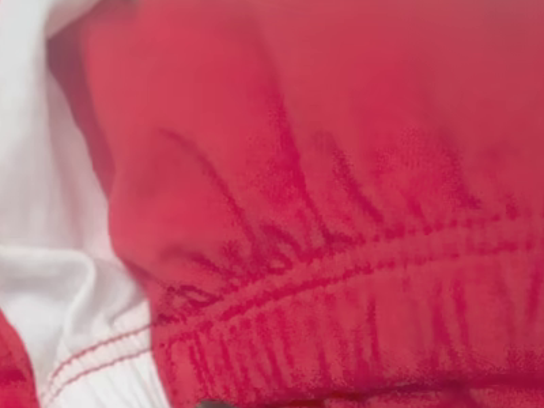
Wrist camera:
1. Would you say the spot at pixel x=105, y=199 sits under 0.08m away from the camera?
No
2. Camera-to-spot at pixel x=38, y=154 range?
Roughly 0.104m
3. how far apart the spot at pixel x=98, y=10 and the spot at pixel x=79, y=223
Roughly 0.040m
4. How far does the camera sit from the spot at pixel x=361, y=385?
Roughly 0.089m
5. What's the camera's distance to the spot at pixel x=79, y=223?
Roughly 0.105m
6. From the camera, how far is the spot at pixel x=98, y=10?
Roughly 0.123m
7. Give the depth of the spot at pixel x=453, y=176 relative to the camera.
Roughly 0.097m
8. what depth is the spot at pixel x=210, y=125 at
Roughly 0.104m
